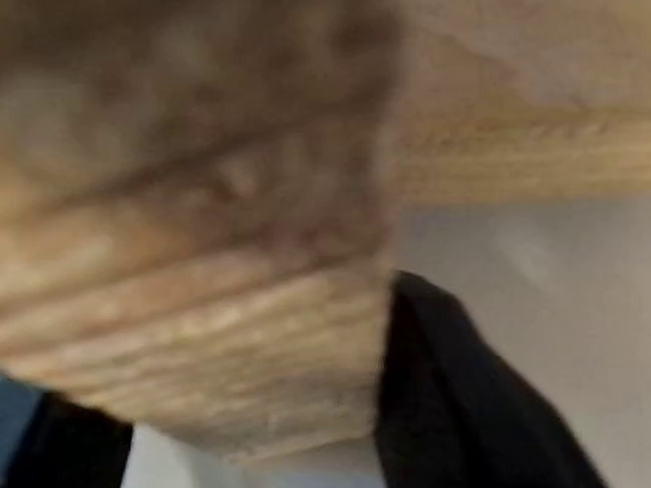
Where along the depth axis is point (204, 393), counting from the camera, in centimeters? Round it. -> Somewhere near 6 cm.
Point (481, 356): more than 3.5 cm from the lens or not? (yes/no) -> Yes.
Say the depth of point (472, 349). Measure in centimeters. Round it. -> About 7 cm from the camera.
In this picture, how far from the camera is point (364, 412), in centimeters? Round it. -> Point (364, 412) sits about 8 cm away.
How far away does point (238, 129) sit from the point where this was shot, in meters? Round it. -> Approximately 0.04 m.
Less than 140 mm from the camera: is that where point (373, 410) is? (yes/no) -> Yes.
